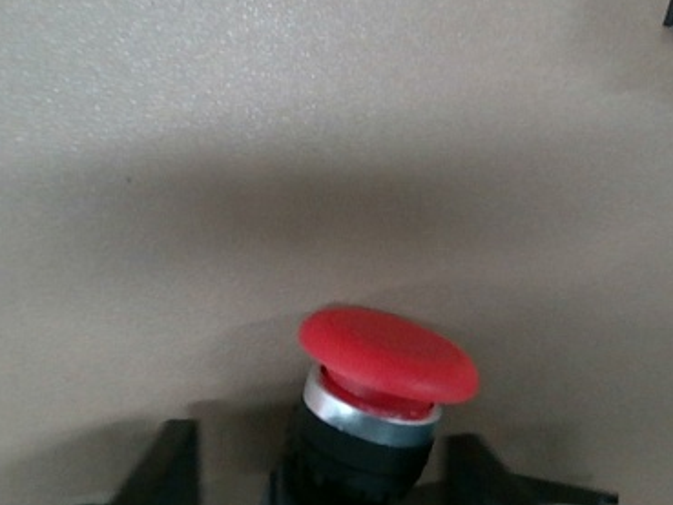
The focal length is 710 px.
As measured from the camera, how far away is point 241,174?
157mm

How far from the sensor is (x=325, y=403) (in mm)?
149

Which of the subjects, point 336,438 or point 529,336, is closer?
point 336,438

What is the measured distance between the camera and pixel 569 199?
16.4cm

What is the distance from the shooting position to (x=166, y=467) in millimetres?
143

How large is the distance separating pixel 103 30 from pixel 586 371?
0.447 ft

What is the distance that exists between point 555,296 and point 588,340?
0.047ft

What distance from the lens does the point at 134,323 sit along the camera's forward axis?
0.162 metres

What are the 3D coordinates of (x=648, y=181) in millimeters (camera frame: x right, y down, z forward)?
(74, -17, 164)

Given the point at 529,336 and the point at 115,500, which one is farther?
the point at 529,336

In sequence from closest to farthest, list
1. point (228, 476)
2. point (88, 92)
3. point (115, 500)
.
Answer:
point (115, 500), point (88, 92), point (228, 476)

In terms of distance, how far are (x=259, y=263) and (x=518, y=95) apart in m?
0.070

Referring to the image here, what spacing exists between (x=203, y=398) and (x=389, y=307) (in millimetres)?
47

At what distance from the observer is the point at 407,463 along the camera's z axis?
0.149 m

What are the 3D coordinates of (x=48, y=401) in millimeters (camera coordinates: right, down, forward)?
(-64, 33, 164)

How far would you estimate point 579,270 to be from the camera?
6.59 inches

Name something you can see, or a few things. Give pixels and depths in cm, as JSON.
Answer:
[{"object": "red-capped button", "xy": [385, 356], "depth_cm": 15.0}]

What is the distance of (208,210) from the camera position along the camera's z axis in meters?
0.158
